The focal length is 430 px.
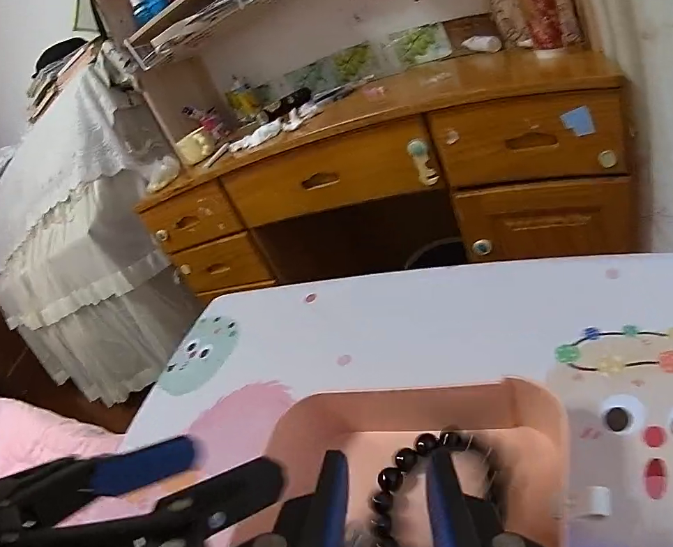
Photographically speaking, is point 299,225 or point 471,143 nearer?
point 471,143

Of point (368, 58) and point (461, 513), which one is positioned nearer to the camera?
point (461, 513)

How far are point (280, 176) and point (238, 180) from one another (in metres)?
0.108

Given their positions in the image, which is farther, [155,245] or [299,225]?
[155,245]

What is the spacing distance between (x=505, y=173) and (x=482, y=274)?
0.416 meters

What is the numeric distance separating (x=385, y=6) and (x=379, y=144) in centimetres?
60.6

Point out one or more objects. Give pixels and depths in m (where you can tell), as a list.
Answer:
- tray (531, 499): 0.187 m
- small white ring (598, 503)

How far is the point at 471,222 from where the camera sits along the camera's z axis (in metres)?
0.789

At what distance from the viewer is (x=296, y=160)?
84.4cm

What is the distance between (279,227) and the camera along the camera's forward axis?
1095 mm

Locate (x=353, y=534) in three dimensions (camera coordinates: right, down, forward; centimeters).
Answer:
(0.7, 15.2, 21.7)

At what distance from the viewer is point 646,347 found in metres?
0.229

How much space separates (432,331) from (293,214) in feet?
2.161

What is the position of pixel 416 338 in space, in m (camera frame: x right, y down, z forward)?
(0.064, 0.051, 0.334)

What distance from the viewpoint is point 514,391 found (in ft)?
0.690

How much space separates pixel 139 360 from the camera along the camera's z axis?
5.006 feet

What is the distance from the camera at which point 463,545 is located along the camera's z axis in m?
0.069

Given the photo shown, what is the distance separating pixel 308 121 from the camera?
0.884 meters
